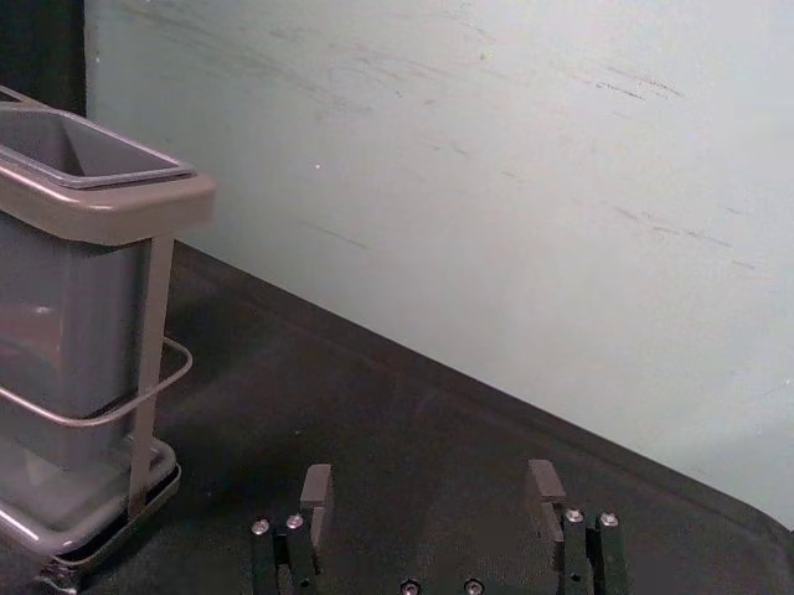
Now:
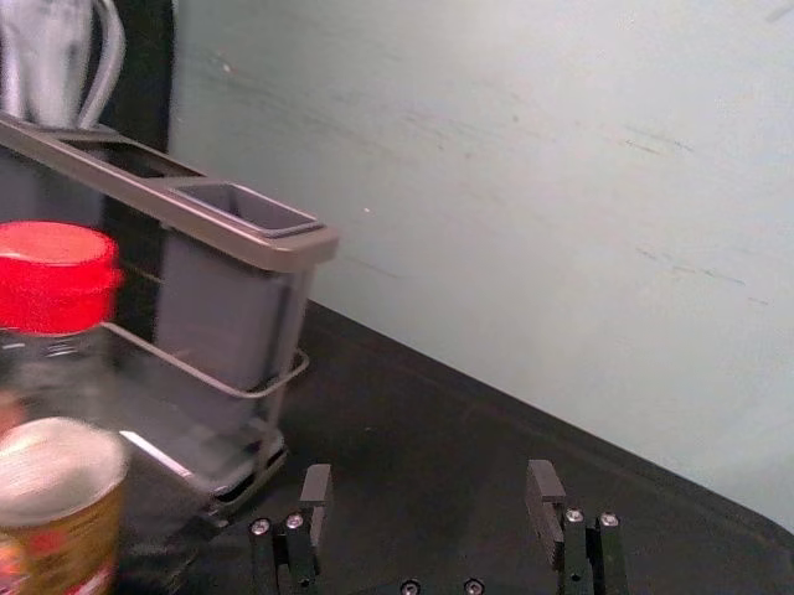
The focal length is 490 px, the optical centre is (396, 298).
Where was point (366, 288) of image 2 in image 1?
[319, 254]
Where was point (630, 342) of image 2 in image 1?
[606, 310]
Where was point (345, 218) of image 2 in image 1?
[292, 176]
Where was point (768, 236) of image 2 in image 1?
[758, 192]
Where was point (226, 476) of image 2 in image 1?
[79, 524]
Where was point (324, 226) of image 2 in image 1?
[193, 174]
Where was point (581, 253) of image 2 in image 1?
[554, 213]
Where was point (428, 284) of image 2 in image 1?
[387, 249]
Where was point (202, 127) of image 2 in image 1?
[124, 69]
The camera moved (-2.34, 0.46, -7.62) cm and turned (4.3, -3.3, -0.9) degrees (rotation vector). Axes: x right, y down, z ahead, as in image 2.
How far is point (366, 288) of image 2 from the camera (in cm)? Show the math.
Match in image 1: (319, 254)
Lens distortion: small
With the camera's turn undone = (319, 254) rotated by (-4.3, 3.3, 0.9) degrees = (348, 290)
Parallax in x = 348 - 366 = -18 px
Pixels from centre = 348 - 396 = -48 px
Depth = (focal length * move right - pixels from centre * move ahead) / parallax = (490 * (-2.34) - (-48) * (-7.62)) / (-18) = (-1146.6 - 365.76) / (-18) = -1512.36 / (-18) = 84.0 cm
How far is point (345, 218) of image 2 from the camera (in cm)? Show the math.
Match in image 1: (292, 176)
Lens distortion: small
With the camera's turn undone = (292, 176) rotated by (-4.3, 3.3, 0.9) degrees = (324, 214)
Parallax in x = 324 - 345 = -21 px
Pixels from centre = 324 - 396 = -72 px
Depth = (focal length * move right - pixels from centre * move ahead) / parallax = (490 * (-2.34) - (-72) * (-7.62)) / (-21) = (-1146.6 - 548.64) / (-21) = -1695.24 / (-21) = 80.7 cm
